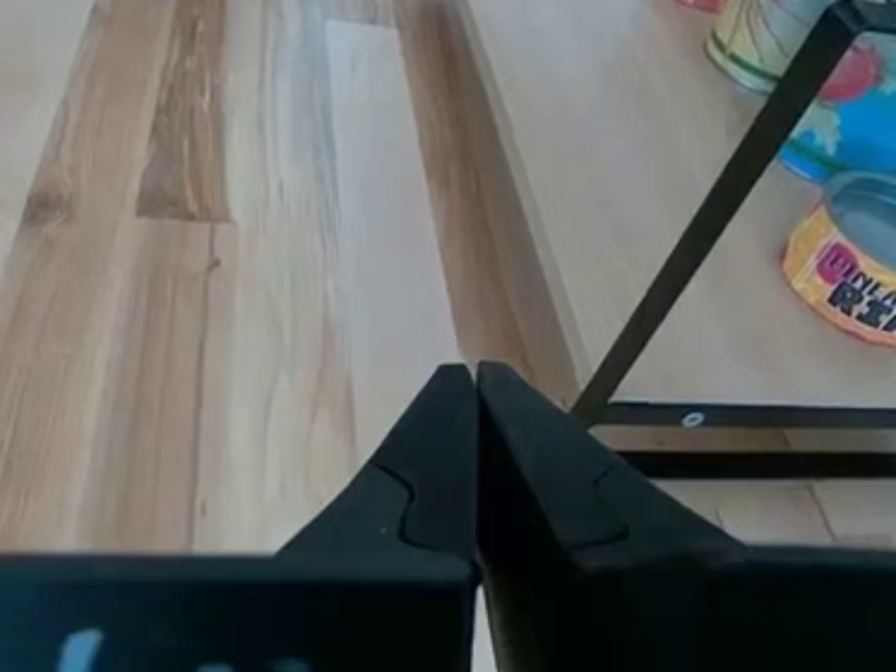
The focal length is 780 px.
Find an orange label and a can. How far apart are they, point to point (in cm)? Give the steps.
Orange label: pixel (863, 296), depth ≈ 28.5 cm
Can: pixel (885, 250), depth ≈ 29.0 cm
Gap in the image plane ≈ 2.1 cm
Depth gap = 29.0 - 28.5 = 0.5 cm
Distance = √(gap in the image plane² + depth gap²) = √(2.1² + 0.5²) = 2.2 cm
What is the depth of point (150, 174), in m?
0.35
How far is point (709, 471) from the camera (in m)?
0.29
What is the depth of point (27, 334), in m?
0.28
